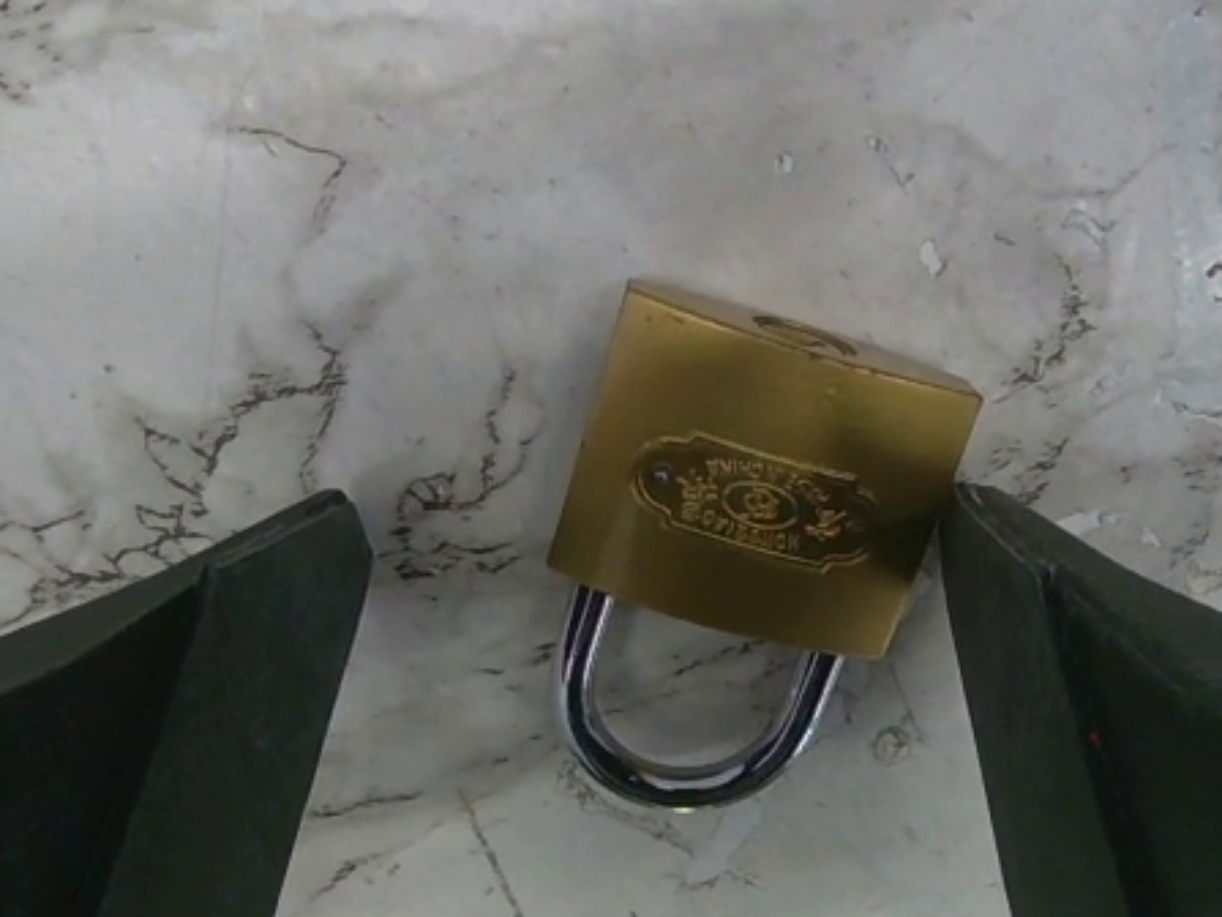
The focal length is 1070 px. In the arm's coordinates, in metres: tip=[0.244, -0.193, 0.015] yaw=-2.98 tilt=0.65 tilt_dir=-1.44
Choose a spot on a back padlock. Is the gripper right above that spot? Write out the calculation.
Back padlock: pixel (767, 459)
Going straight down, the gripper lands at: (651, 510)
Gap right in the image ≈ 0.015 m
Gap up in the image ≈ 0.011 m
Image right, in the arm's axes = (cos(yaw), sin(yaw)) = (cos(-2.98), sin(-2.98)) = (-0.987, -0.161)
Image up, in the arm's axes = (-sin(yaw), cos(yaw)) = (0.161, -0.987)
Move = gap right * image right + gap up * image up = 0.015 * (-0.987, -0.161) + 0.011 * (0.161, -0.987) = (-0.013, -0.013) m
Target = tip + move = (0.244, -0.193) + (-0.013, -0.013) = (0.231, -0.206) m
Distance to move = sqrt((-0.013)^2 + (-0.013)^2) = 0.018 m
Lined up (within 0.02 m)? 0.018 < 0.02, so yes
